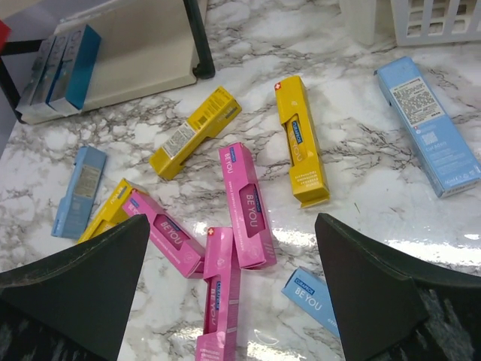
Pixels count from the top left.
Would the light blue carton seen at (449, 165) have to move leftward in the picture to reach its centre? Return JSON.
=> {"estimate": "yes"}
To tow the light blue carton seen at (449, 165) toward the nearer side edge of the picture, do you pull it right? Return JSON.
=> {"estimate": "yes"}
